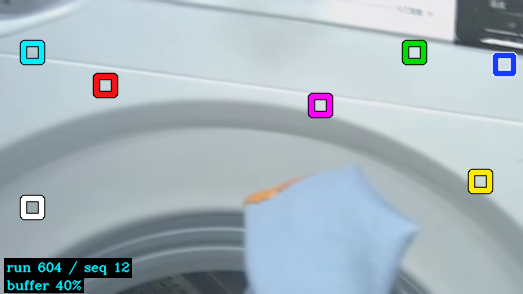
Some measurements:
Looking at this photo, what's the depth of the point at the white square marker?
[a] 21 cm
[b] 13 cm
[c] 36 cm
[a] 21 cm
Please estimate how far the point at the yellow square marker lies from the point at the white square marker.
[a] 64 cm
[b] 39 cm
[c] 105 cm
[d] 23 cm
[d] 23 cm
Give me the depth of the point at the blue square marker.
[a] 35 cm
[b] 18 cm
[b] 18 cm
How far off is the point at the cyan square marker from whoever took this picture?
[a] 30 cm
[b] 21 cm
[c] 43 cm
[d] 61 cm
[b] 21 cm
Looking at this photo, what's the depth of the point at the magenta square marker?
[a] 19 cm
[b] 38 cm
[a] 19 cm
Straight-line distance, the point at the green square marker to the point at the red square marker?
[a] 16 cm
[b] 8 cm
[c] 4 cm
[a] 16 cm
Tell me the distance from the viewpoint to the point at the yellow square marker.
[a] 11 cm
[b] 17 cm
[b] 17 cm
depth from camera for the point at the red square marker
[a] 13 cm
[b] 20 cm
[b] 20 cm
